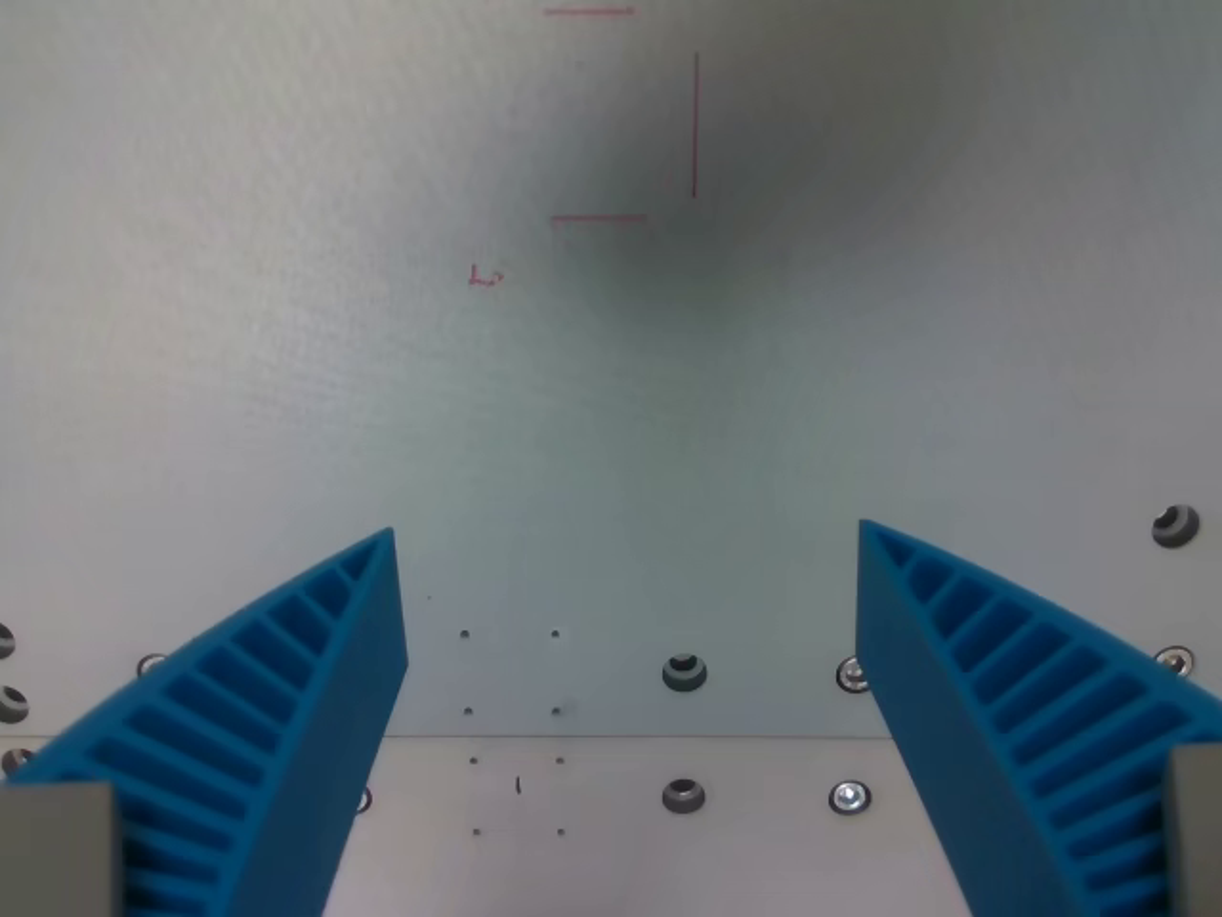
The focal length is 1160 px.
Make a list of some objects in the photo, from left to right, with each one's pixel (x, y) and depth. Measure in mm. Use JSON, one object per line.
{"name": "metal screw", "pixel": [848, 797], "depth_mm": 500}
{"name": "metal screw", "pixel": [850, 677], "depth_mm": 477}
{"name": "metal screw", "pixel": [1179, 660], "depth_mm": 475}

